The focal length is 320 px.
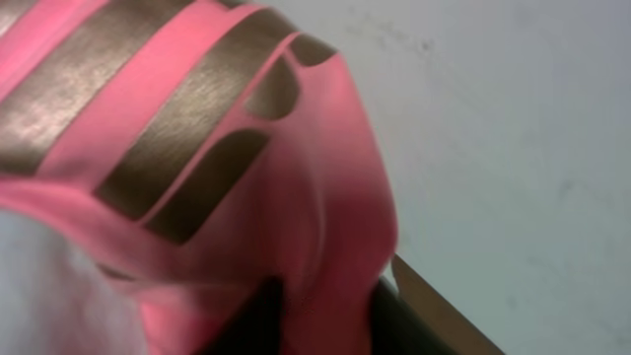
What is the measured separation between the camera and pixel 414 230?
0.882 feet

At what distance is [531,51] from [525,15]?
0.066ft

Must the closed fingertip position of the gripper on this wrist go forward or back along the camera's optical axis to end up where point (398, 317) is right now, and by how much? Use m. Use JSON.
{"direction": "back", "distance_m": 0.028}

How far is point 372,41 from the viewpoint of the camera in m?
0.22

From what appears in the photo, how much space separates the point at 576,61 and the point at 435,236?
0.488 feet

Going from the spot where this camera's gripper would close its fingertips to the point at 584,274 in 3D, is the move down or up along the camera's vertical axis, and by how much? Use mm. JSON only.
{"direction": "down", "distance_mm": 31}

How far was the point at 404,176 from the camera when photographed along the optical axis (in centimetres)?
25.2

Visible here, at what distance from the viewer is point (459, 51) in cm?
19.8

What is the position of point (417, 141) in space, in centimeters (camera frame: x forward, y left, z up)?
(23.6, -7.3, 2.7)

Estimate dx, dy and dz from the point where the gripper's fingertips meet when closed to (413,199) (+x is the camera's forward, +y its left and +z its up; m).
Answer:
(0.162, -0.077, 0.017)

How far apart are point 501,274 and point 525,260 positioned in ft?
0.07

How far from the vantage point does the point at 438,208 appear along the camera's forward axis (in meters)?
0.25

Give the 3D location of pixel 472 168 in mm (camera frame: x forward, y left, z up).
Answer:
(223, -108, 7)

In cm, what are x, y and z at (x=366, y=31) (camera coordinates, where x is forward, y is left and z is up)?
(22.1, -3.3, 10.2)

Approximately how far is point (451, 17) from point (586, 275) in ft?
0.63

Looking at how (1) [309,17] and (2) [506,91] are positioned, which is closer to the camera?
(2) [506,91]

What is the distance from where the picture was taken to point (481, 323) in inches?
10.76

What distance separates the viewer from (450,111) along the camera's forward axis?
0.22m

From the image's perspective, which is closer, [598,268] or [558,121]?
[558,121]

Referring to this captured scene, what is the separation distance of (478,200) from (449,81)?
88 millimetres

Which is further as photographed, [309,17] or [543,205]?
[309,17]

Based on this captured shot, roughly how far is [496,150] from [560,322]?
0.471 ft

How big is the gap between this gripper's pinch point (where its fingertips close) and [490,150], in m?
0.17

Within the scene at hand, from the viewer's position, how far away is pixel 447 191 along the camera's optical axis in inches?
9.45

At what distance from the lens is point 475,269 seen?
0.26m
